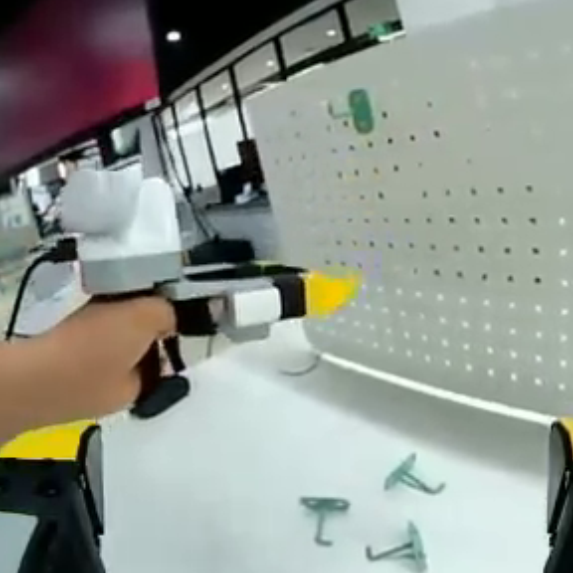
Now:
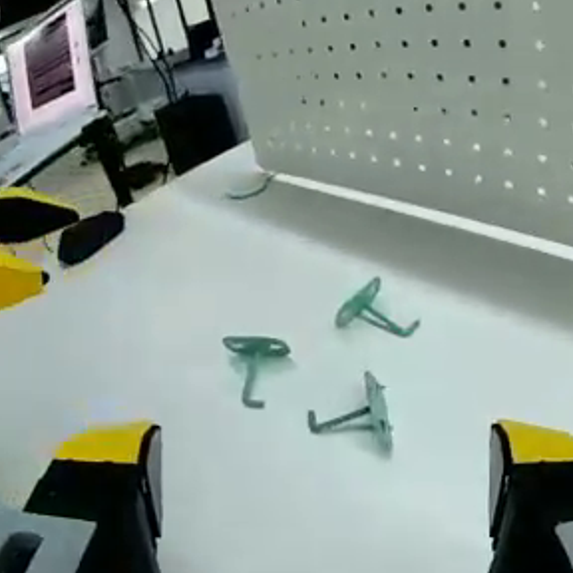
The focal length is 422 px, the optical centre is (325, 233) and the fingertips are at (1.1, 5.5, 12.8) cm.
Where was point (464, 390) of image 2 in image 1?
[484, 530]
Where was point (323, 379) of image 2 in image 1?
[375, 524]
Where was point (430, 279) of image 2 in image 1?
[454, 451]
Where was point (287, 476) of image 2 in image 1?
out of view
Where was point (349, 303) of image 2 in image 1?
[393, 472]
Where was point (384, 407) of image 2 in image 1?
[421, 543]
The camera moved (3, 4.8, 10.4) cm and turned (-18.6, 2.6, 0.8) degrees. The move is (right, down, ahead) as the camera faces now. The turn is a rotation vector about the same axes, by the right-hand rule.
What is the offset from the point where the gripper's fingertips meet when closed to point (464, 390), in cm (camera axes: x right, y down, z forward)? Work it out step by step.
In image 1: (484, 530)
Lens distortion: too large to triangulate
Depth ≈ 21.0 cm
Right of the camera ≈ 7.6 cm
Down from the camera ≈ 8.6 cm
From the fingertips = (right, down, depth) − fingertips = (7.6, 8.6, 21.0) − (1.1, 5.5, 12.8) = (6.5, 3.1, 8.2) cm
Between the fingers? no
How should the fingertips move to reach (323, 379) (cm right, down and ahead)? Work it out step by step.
In image 1: (375, 524)
Lens distortion: too large to triangulate
Depth ≈ 24.0 cm
Right of the camera ≈ -0.1 cm
Down from the camera ≈ 8.6 cm
From the fingertips = (right, down, depth) − fingertips = (-0.1, 8.6, 24.0) − (1.1, 5.5, 12.8) = (-1.2, 3.1, 11.2) cm
Between the fingers? no
